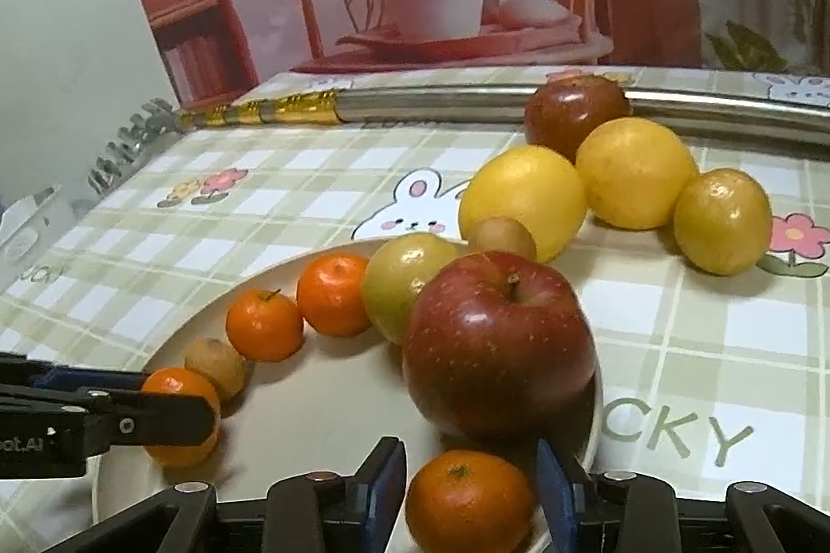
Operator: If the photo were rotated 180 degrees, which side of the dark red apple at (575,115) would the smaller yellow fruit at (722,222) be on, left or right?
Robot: left
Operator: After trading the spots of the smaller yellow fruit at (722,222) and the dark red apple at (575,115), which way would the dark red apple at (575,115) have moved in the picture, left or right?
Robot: right
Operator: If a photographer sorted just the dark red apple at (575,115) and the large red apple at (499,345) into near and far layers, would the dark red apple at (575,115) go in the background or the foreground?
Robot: the background
